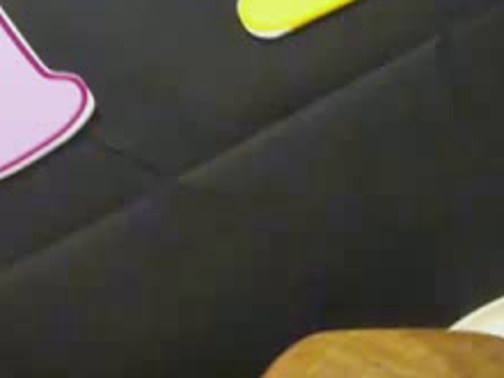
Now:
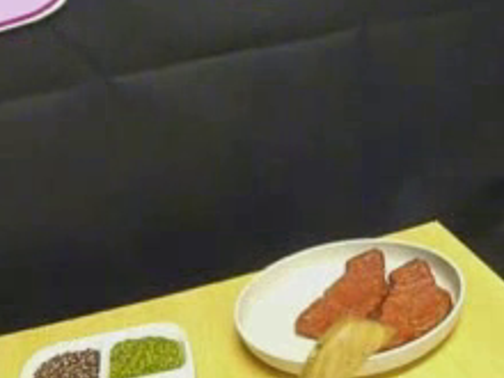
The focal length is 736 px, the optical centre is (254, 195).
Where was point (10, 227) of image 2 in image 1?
[124, 363]
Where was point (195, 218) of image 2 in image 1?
[328, 300]
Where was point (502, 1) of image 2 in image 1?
out of view
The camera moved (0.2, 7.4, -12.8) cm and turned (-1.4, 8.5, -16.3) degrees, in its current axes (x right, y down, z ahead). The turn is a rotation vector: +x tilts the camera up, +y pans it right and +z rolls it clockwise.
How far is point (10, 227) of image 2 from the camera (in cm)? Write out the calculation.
Same point in image 1: (124, 363)
Lens distortion: too large to triangulate
Depth by eye ≈ 81.8 cm
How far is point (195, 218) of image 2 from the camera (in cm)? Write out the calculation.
Same point in image 1: (328, 300)
Lens distortion: too large to triangulate
Depth by eye ≈ 88.5 cm
